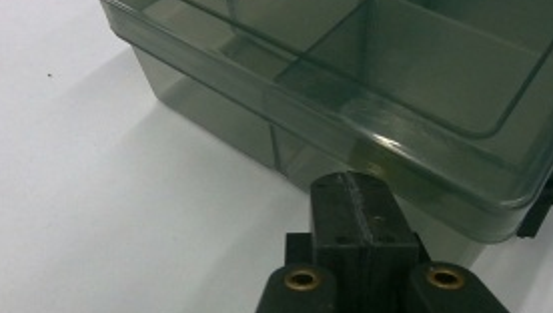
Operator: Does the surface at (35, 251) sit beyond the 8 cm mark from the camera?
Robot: Yes.
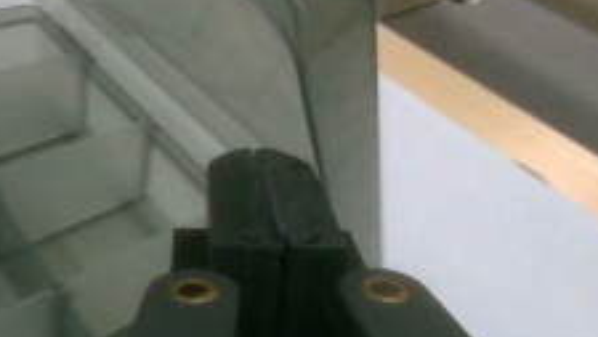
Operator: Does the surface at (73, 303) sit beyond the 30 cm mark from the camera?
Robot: No.
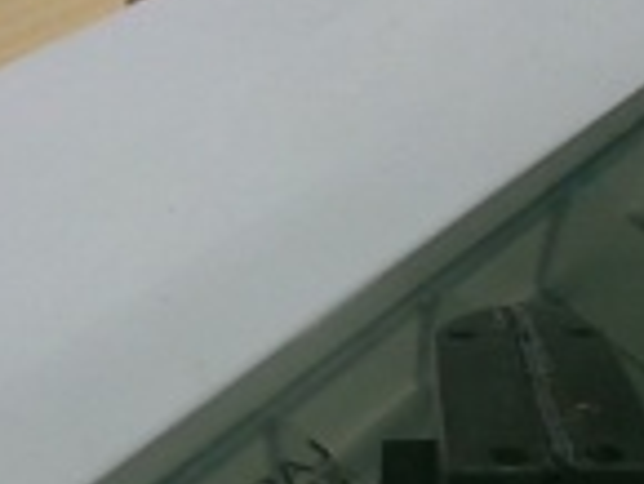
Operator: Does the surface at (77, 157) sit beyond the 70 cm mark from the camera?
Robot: No.
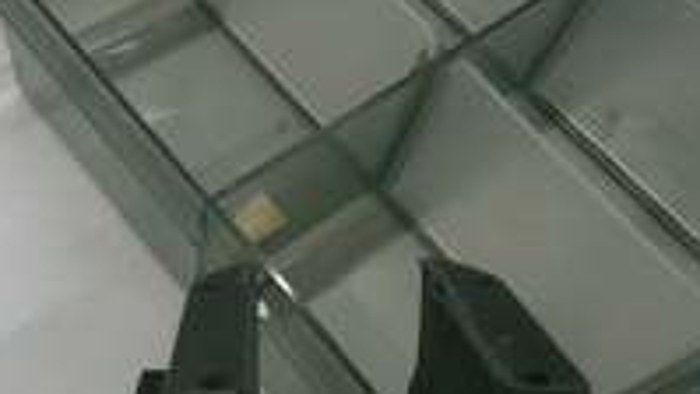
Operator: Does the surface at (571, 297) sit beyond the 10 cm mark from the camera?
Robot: Yes.
